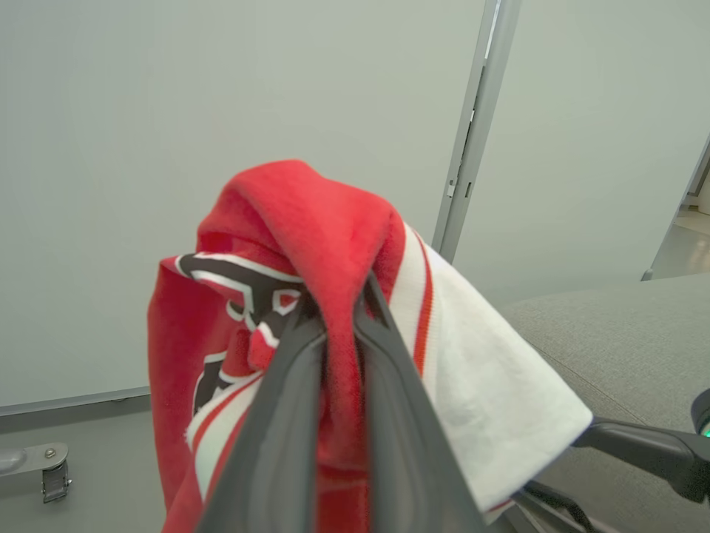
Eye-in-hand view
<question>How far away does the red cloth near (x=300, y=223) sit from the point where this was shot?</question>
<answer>Approx. 3.6in.</answer>
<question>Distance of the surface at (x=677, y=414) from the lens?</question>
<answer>Approx. 16.7in.</answer>
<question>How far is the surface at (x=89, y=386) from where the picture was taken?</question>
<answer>Approx. 24.0in.</answer>
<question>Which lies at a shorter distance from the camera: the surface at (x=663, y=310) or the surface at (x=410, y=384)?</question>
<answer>The surface at (x=410, y=384).</answer>
